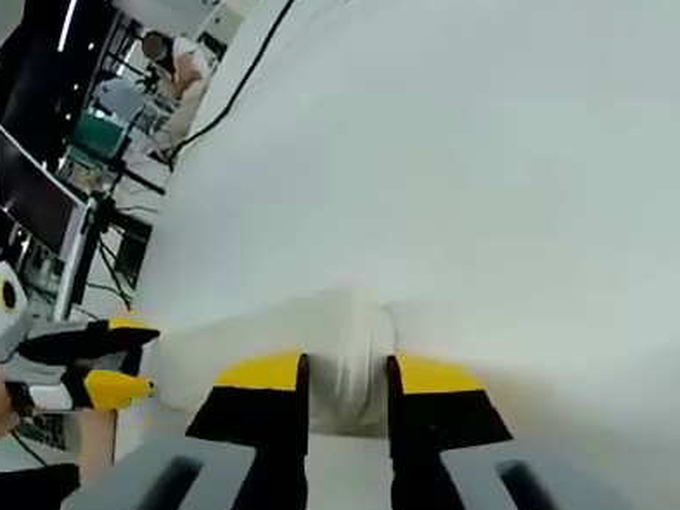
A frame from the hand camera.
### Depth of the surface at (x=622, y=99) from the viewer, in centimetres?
9.9 centimetres

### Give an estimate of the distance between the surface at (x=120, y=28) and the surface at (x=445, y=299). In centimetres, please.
698.0 centimetres

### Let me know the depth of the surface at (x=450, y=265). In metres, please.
0.140 metres

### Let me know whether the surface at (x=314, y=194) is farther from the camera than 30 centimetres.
no

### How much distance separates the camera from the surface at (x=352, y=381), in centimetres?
12.0 centimetres

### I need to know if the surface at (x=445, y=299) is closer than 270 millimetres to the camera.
yes

